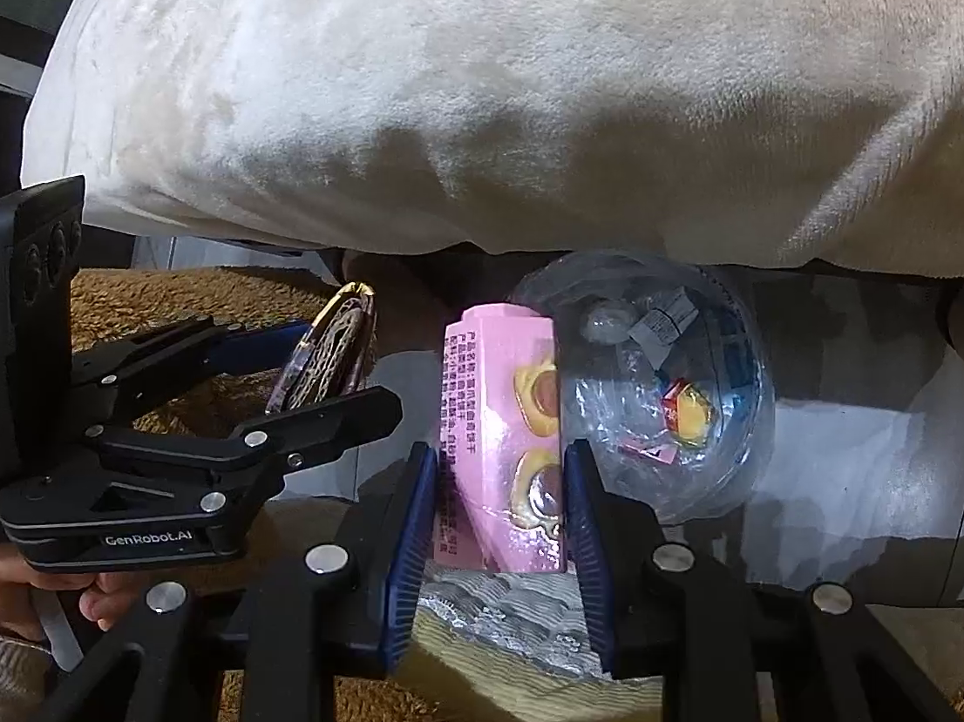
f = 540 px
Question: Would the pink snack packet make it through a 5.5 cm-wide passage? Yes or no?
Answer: Yes

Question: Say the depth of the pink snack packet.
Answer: Roughly 11.3 cm

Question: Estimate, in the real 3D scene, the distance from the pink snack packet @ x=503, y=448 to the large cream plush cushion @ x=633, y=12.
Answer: Roughly 11.7 cm

